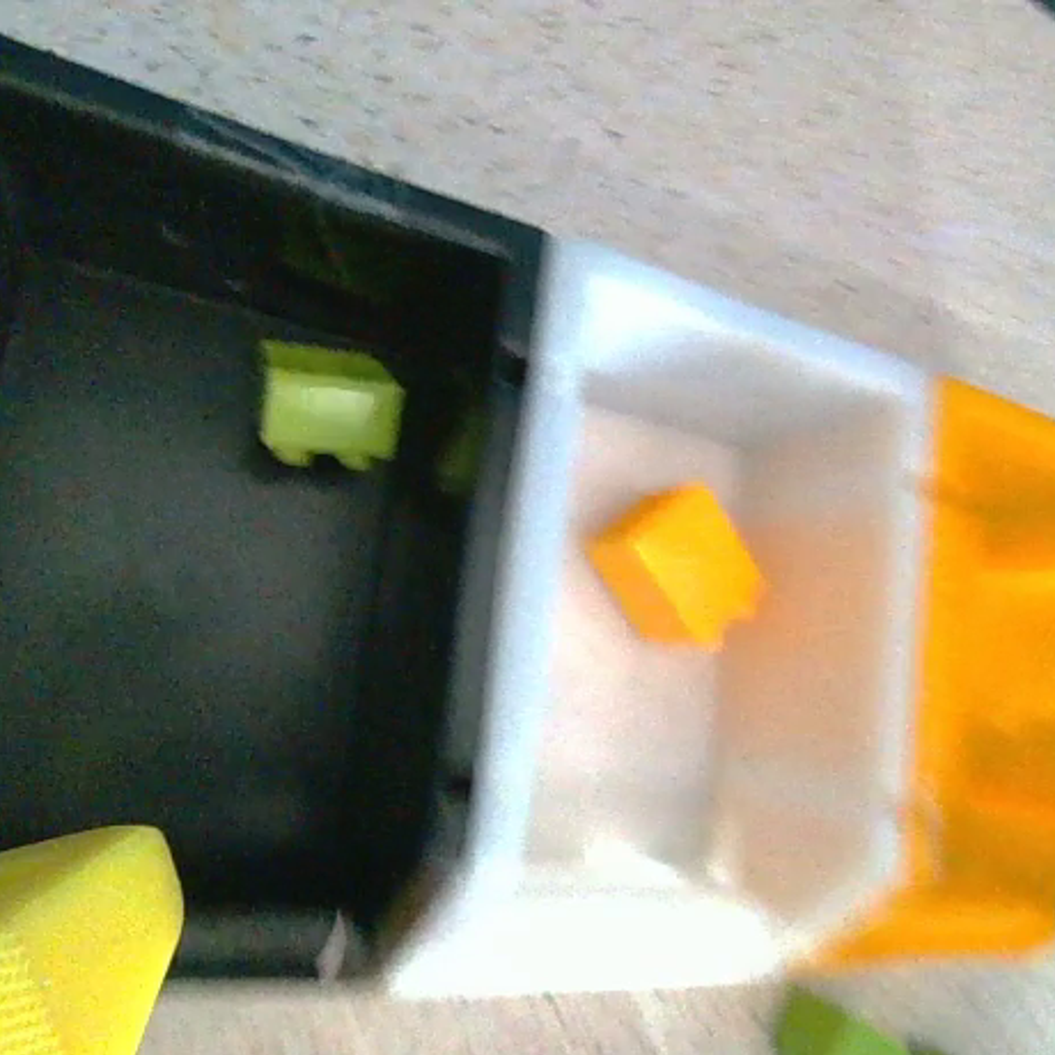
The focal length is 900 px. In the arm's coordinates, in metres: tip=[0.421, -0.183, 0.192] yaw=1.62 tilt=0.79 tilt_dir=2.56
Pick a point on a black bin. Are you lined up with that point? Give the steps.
Black bin: pixel (99, 666)
Going straight down, the gripper lands at: (299, 750)
Gap right in the image ≈ -0.049 m
Gap up in the image ≈ 0.022 m
Image right, in the arm's axes = (cos(yaw), sin(yaw)) = (cos(1.62), sin(1.62)) = (-0.049, 0.999)
Image up, in the arm's axes = (-sin(yaw), cos(yaw)) = (-0.999, -0.049)
Move = gap right · image right + gap up · image up = -0.049 · (-0.049, 0.999) + 0.022 · (-0.999, -0.049) = (-0.020, -0.050) m
Goal = tip + move = (0.421, -0.183) + (-0.020, -0.050) = (0.401, -0.233) m
Length of the move = √((-0.020)² + (-0.050)²) = 0.054 m
Lined up (within 0.02 m)? 0.054 ≥ 0.02, so no
